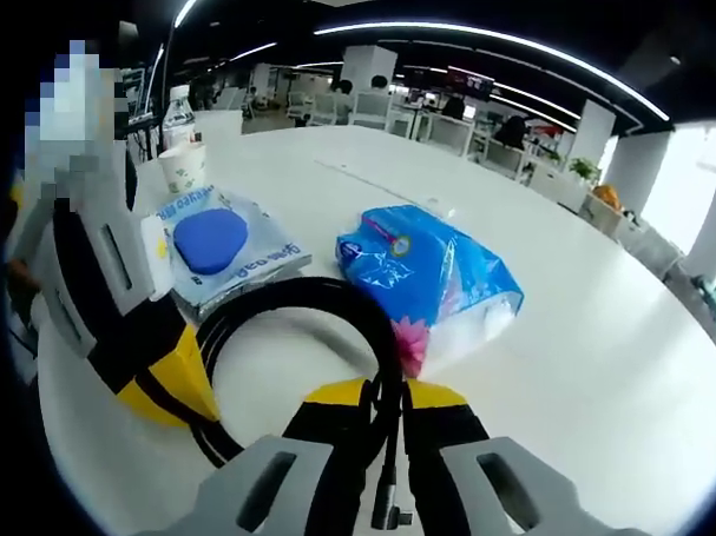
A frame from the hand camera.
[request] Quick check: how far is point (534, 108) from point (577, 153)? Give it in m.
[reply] Just about 1.155 m.
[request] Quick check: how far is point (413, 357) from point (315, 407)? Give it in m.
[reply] Just about 0.082 m.
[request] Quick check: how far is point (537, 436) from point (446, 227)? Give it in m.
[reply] Just about 0.176 m.
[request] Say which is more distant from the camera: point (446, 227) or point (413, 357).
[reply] I think point (446, 227).
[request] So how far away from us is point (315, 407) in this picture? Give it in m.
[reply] Roughly 0.080 m.
